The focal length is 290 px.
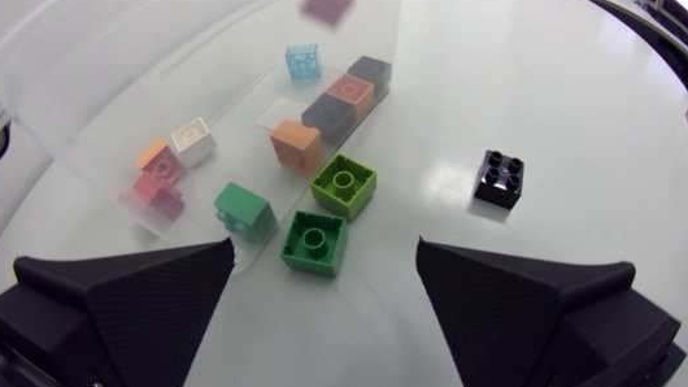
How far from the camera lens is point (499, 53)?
30.1 cm

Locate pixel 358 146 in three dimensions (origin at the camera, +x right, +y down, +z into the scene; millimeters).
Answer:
(12, -38, 235)

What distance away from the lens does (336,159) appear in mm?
201

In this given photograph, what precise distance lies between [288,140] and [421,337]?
0.14 metres

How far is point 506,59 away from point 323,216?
0.989 ft

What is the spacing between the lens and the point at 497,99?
0.831 feet

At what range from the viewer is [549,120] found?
233 millimetres

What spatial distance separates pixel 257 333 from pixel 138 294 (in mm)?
128

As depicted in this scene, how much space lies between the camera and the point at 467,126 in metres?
0.24

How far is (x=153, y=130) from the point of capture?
0.271 feet

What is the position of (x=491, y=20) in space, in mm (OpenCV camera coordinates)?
(236, -262, 359)

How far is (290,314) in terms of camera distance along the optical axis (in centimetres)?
16.5

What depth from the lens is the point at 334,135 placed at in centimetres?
21.5

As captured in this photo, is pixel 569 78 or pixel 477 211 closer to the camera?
pixel 477 211

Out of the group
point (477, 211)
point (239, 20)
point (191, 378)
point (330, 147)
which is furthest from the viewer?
point (330, 147)

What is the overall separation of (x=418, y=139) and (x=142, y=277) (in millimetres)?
219

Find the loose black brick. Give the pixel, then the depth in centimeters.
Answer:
(500, 177), 18.4 centimeters

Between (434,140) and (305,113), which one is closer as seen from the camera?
(305,113)
